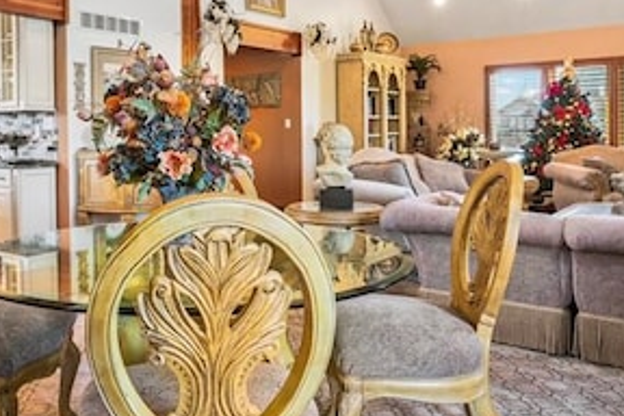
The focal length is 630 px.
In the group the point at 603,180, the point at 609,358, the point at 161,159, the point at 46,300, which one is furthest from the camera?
the point at 603,180

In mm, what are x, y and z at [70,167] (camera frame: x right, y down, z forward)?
(-2054, -336, 5105)

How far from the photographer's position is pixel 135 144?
6.54 feet

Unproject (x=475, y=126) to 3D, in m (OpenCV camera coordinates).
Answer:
(2.16, -1.15, 9.15)

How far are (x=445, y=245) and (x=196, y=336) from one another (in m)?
2.53

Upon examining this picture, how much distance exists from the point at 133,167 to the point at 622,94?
25.5 feet

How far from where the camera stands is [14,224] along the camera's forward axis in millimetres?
4866

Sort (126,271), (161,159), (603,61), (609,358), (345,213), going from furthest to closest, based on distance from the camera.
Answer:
(603,61)
(345,213)
(609,358)
(161,159)
(126,271)

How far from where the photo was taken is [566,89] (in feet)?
26.0

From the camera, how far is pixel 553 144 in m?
7.86

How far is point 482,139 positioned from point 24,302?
24.6 feet

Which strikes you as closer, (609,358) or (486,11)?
(609,358)

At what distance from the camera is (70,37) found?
4.93m

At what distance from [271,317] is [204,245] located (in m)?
0.21

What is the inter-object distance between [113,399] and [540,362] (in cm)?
264

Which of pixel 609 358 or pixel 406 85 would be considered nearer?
pixel 609 358

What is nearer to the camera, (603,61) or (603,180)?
(603,180)

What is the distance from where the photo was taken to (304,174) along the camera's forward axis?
7864mm

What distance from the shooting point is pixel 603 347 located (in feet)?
11.1

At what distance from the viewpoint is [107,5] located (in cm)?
520

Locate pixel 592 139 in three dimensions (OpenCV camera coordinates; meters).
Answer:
(3.13, -0.83, 7.95)

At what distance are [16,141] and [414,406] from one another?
167 inches

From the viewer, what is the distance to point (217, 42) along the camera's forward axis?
247 inches
